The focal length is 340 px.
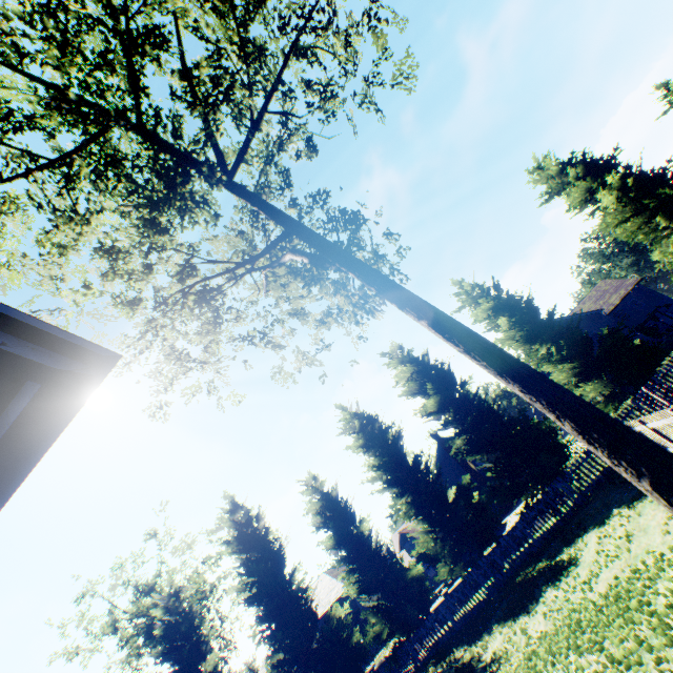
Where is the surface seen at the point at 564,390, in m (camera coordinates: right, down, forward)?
(4.34, 1.03, 6.41)

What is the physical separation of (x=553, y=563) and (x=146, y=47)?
1949 centimetres

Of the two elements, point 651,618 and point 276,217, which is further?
point 276,217

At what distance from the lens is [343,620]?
734 inches

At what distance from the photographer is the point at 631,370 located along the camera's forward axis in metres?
15.7

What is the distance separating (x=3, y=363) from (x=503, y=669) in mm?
11751

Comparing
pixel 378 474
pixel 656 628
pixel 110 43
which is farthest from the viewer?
pixel 378 474

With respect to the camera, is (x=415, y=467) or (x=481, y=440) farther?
(x=415, y=467)

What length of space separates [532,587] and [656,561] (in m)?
6.29

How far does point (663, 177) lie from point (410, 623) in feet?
90.5

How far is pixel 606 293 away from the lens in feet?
161

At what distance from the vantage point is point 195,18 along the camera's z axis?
29.9 feet

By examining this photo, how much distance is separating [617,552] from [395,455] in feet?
39.3

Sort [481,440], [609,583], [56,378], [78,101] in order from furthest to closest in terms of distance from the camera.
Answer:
1. [481,440]
2. [78,101]
3. [609,583]
4. [56,378]

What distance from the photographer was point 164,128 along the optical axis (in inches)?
412

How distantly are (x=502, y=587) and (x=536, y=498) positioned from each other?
14.2ft

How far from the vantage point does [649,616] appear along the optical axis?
5.29 m

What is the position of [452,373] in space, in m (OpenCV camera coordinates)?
(6.74, 2.17, 19.53)

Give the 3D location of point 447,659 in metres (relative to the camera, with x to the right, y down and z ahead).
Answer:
(4.15, 12.09, 12.58)

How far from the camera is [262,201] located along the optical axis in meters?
9.94

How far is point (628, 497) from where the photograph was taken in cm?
1050

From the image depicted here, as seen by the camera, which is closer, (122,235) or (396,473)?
(122,235)

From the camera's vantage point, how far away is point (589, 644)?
6102 mm
